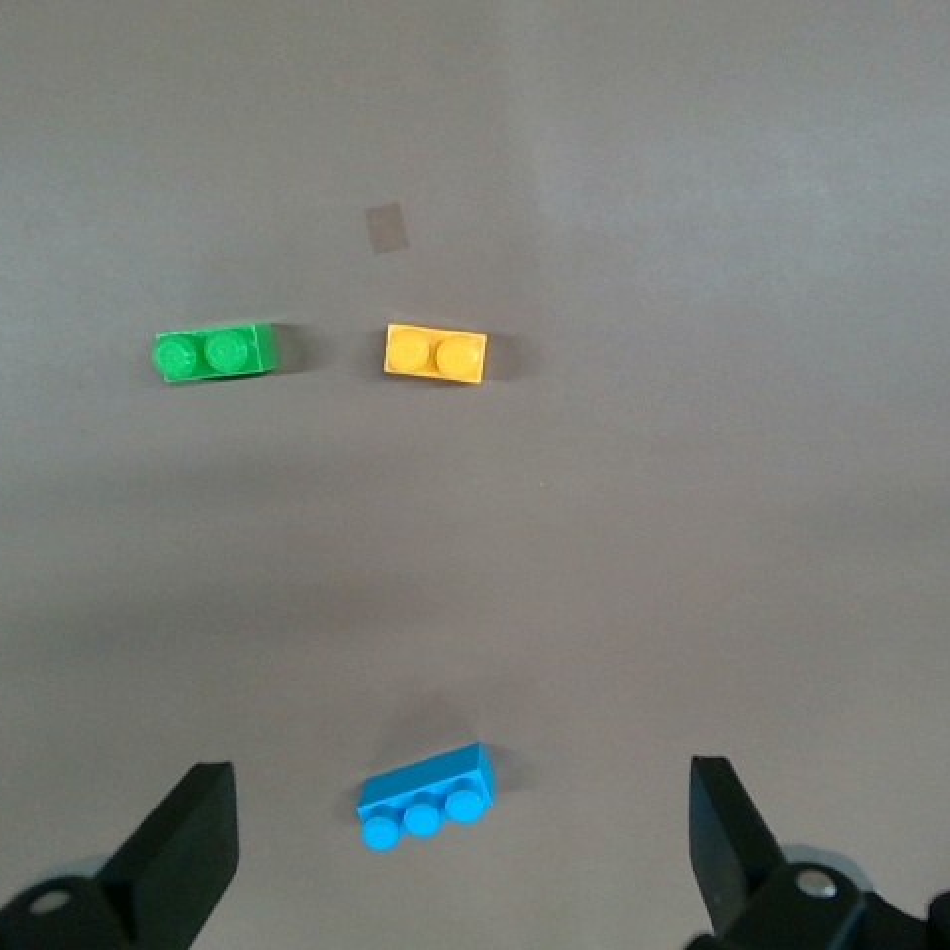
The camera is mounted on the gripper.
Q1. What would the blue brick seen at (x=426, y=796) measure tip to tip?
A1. 4 inches

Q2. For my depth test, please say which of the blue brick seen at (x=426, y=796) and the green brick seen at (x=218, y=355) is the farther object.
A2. The blue brick

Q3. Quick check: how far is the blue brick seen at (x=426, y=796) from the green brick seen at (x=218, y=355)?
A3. 13 inches

